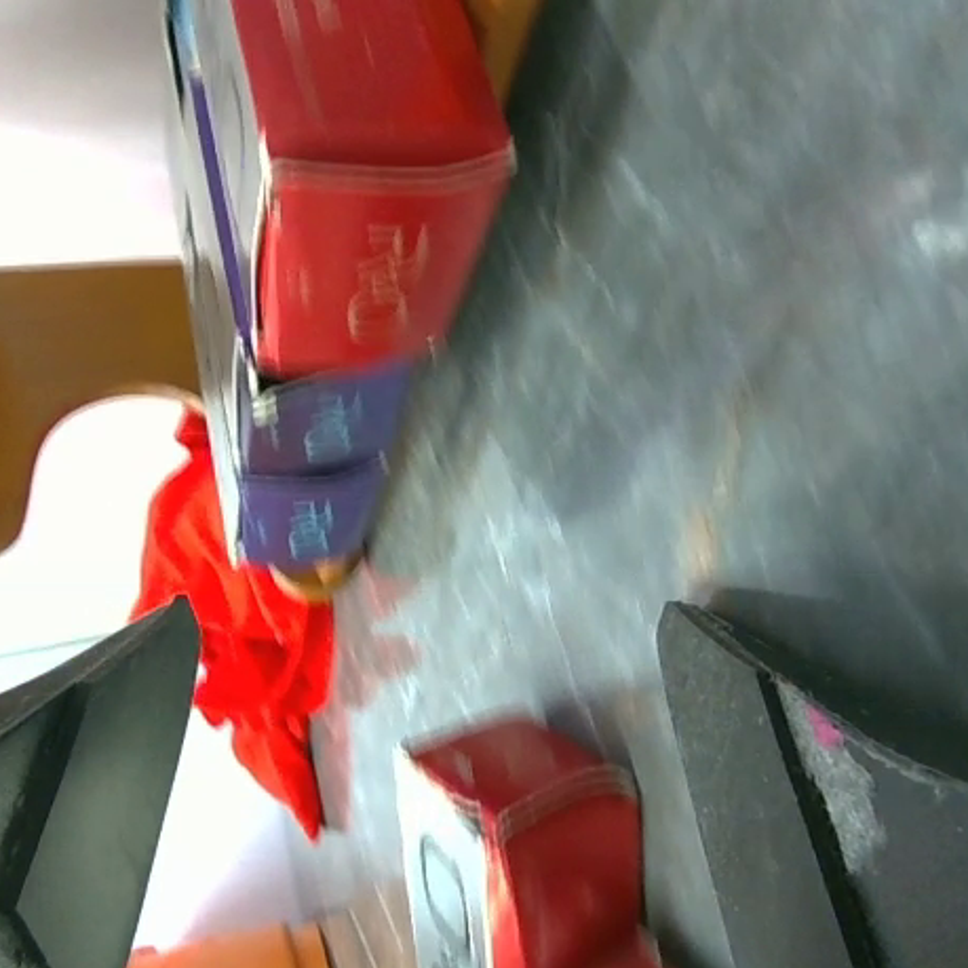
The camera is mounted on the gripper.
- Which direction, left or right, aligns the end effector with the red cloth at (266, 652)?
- left
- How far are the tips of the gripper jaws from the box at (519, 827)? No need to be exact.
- approximately 5 cm
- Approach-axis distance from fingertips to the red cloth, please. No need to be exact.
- approximately 20 cm
